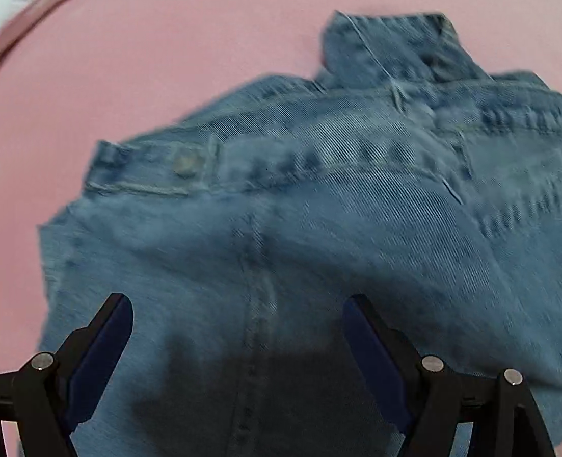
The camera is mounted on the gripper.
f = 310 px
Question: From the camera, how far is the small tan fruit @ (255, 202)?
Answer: I can't see the small tan fruit here.

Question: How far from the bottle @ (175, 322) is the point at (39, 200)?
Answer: This image doesn't seem to have a bottle in it.

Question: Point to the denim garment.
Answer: (338, 257)

